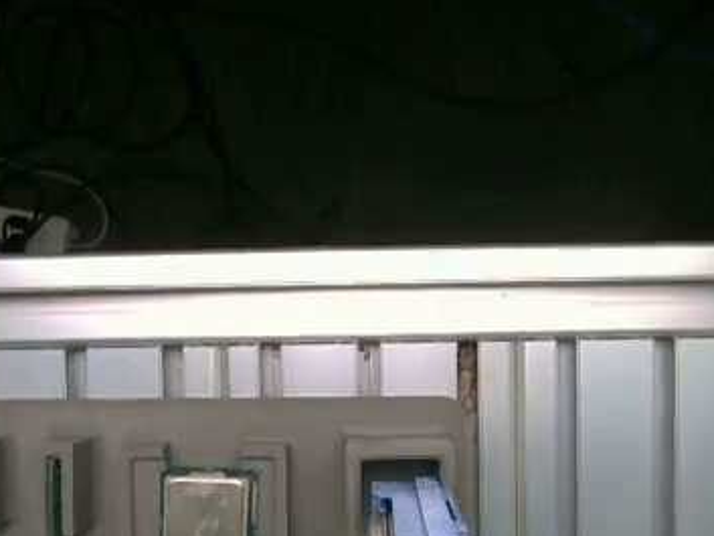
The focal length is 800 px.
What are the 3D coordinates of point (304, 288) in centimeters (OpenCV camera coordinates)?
(-2.1, 0.9, 32.2)

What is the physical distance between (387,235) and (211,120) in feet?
0.977

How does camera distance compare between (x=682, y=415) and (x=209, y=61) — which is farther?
(x=209, y=61)

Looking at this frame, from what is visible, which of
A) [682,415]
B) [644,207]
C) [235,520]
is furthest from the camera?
[644,207]

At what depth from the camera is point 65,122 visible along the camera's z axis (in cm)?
117.6

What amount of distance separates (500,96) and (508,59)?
52 mm

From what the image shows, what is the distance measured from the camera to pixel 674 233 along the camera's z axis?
1.142 metres

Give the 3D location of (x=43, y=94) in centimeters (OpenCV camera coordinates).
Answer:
(-44.9, -24.7, 118.1)

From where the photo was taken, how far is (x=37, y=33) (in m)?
1.188

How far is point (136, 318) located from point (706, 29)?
1078mm

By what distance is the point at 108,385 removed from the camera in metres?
0.318

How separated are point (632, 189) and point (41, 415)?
0.995 metres

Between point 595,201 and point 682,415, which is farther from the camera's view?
point 595,201

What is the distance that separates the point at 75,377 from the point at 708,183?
40.99 inches

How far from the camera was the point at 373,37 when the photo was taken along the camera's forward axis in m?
1.165

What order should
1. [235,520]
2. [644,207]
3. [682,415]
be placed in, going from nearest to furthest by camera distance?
1. [235,520]
2. [682,415]
3. [644,207]

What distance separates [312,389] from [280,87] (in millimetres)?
903

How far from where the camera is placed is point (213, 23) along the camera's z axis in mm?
1174

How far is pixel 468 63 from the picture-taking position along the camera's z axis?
1160 mm

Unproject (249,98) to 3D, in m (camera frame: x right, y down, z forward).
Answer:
(-0.151, -0.237, 1.165)

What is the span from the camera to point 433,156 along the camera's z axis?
115.2 cm

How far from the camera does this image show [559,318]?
31.9 centimetres

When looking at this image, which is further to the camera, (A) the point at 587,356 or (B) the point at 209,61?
(B) the point at 209,61
